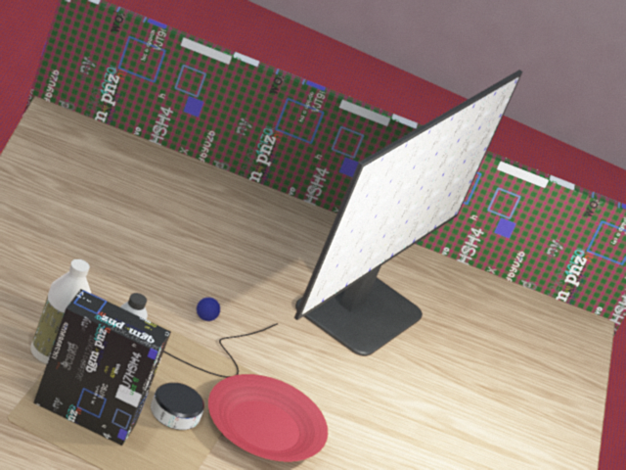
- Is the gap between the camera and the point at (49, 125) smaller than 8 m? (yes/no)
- yes
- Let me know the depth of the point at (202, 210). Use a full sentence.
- Looking through the camera, the point at (202, 210) is about 4.26 m away.
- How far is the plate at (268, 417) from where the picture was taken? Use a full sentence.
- In camera coordinates, the plate at (268, 417) has a depth of 3.83 m.
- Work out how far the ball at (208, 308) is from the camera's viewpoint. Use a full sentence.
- From the viewpoint of this photo, the ball at (208, 308) is 3.97 m away.
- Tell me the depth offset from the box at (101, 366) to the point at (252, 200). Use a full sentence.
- Along the viewing axis, the point at (252, 200) lies beyond the box at (101, 366) by 0.74 m.
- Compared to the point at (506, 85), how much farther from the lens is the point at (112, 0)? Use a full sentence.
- Along the optical axis, the point at (112, 0) is offset behind the point at (506, 85) by 2.44 m.
